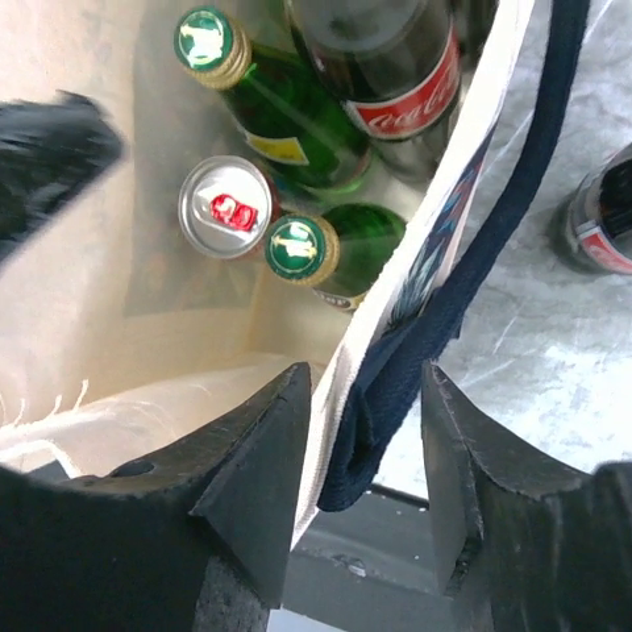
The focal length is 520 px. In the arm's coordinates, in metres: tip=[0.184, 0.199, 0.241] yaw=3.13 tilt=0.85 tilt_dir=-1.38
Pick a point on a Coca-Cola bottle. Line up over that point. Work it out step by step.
Coca-Cola bottle: pixel (385, 55)
Where the gripper would land: (362, 377)
Error right in the picture ≈ -0.002 m
Error up in the picture ≈ 0.107 m
Picture right, in the arm's axes = (cos(yaw), sin(yaw)) = (cos(3.13), sin(3.13)) = (-1.000, 0.012)
Picture up, in the arm's axes = (-sin(yaw), cos(yaw)) = (-0.012, -1.000)
Move = error right × picture right + error up × picture up = -0.002 × (-1.000, 0.012) + 0.107 × (-0.012, -1.000) = (0.001, -0.107) m
New position = tip + move = (0.184, 0.199) + (0.001, -0.107) = (0.185, 0.092) m
Distance to move = √(0.001² + (-0.107)²) = 0.107 m
Lined up before the move (within 0.02 m)? 0.107 ≥ 0.02, so no
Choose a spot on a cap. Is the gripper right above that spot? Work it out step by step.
Cap: pixel (302, 244)
Where the gripper would land: (362, 377)
Error right in the picture ≈ -0.035 m
Error up in the picture ≈ 0.043 m
Picture right, in the arm's axes = (cos(yaw), sin(yaw)) = (cos(3.13), sin(3.13)) = (-1.000, 0.012)
Picture up, in the arm's axes = (-sin(yaw), cos(yaw)) = (-0.012, -1.000)
Move = error right × picture right + error up × picture up = -0.035 × (-1.000, 0.012) + 0.043 × (-0.012, -1.000) = (0.034, -0.043) m
New position = tip + move = (0.184, 0.199) + (0.034, -0.043) = (0.218, 0.156) m
Distance to move = √(0.034² + (-0.043)²) = 0.055 m
Lined up (within 0.02 m)? 0.055 ≥ 0.02, so no
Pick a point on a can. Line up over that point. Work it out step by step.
Can: pixel (229, 207)
Where the gripper would land: (362, 377)
Error right in the picture ≈ -0.096 m
Error up in the picture ≈ 0.066 m
Picture right, in the arm's axes = (cos(yaw), sin(yaw)) = (cos(3.13), sin(3.13)) = (-1.000, 0.012)
Picture up, in the arm's axes = (-sin(yaw), cos(yaw)) = (-0.012, -1.000)
Move = error right × picture right + error up × picture up = -0.096 × (-1.000, 0.012) + 0.066 × (-0.012, -1.000) = (0.095, -0.067) m
New position = tip + move = (0.184, 0.199) + (0.095, -0.067) = (0.279, 0.132) m
Distance to move = √(0.095² + (-0.067)²) = 0.116 m
Lined up before the move (within 0.02 m)? 0.116 ≥ 0.02, so no
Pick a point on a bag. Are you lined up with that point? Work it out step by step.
Bag: pixel (105, 341)
Where the gripper would land: (362, 377)
Error right in the picture ≈ -0.151 m
Error up in the picture ≈ -0.001 m
Picture right, in the arm's axes = (cos(yaw), sin(yaw)) = (cos(3.13), sin(3.13)) = (-1.000, 0.012)
Picture up, in the arm's axes = (-sin(yaw), cos(yaw)) = (-0.012, -1.000)
Move = error right × picture right + error up × picture up = -0.151 × (-1.000, 0.012) + (-0.001) × (-0.012, -1.000) = (0.151, -0.001) m
New position = tip + move = (0.184, 0.199) + (0.151, -0.001) = (0.335, 0.198) m
Distance to move = √(0.151² + (-0.001)²) = 0.151 m
Lined up (within 0.02 m)? 0.151 ≥ 0.02, so no
